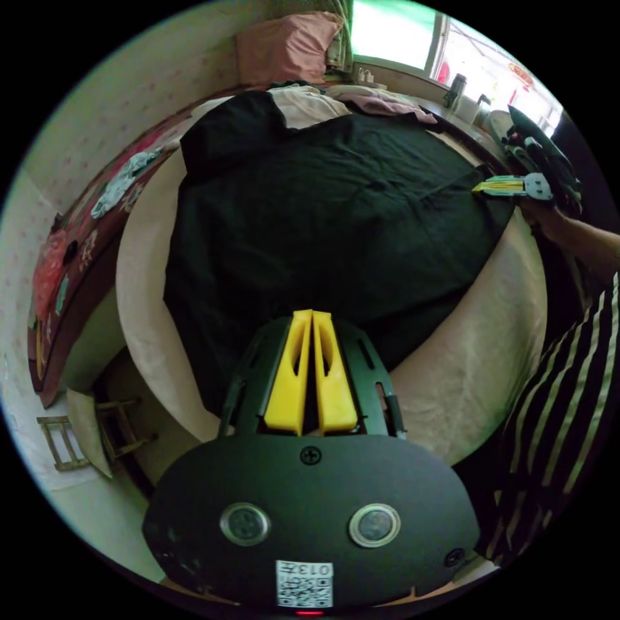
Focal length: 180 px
* **point <182, 381> depth estimate:** 17.7 cm.
* **point <245, 236> distance to camera:** 21.2 cm.
* **point <283, 212> distance to camera:** 22.6 cm.
* **distance from point <283, 212> to point <425, 240>:** 20.6 cm.
* **closer one (point <425, 240>, point <425, 356>):** Point <425, 356>.
* **distance between point <245, 236> and point <230, 317>:** 10.6 cm.
